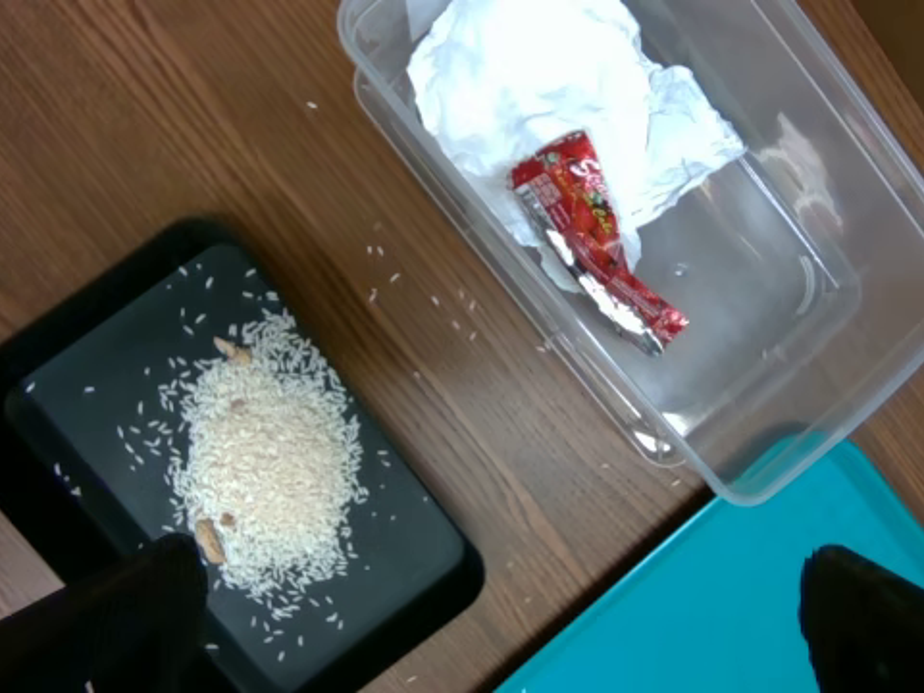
side shift to align with the black tray @ (35, 443) (cm):
left 28
approach-axis distance from the fingertips to the black tray @ (35, 443) (cm):
23
